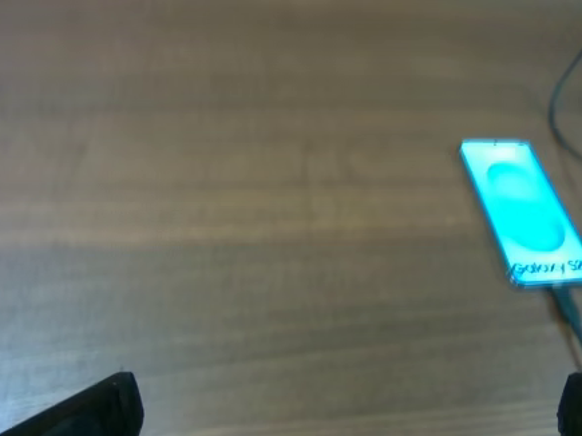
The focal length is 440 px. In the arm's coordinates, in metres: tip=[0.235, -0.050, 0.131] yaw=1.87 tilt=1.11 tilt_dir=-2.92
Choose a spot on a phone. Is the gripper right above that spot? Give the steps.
Phone: at (546, 254)
Where the gripper would land: below the image
Error right in the image ~ 0.164 m
Error up in the image ~ 0.155 m
Image right, in the arm's axes = (cos(yaw), sin(yaw)) = (cos(1.87), sin(1.87)) = (-0.295, 0.956)
Image up, in the arm's axes = (-sin(yaw), cos(yaw)) = (-0.956, -0.295)
Move = error right * image right + error up * image up = 0.164 * (-0.295, 0.956) + 0.155 * (-0.956, -0.295) = (-0.197, 0.111) m
Target = tip + move = (0.235, -0.050) + (-0.197, 0.111) = (0.038, 0.061) m
Length of the move = sqrt((-0.197)**2 + 0.111**2) = 0.226 m
Lined up (within 0.02 m)? 0.226 >= 0.02, so no
